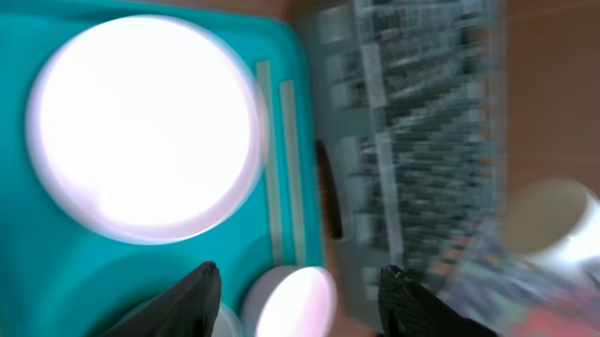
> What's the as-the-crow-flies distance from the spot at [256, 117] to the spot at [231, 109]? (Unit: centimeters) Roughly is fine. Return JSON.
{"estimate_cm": 3}
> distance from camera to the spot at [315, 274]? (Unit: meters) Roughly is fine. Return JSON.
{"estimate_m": 0.37}
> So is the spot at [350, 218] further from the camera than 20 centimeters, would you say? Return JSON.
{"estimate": true}
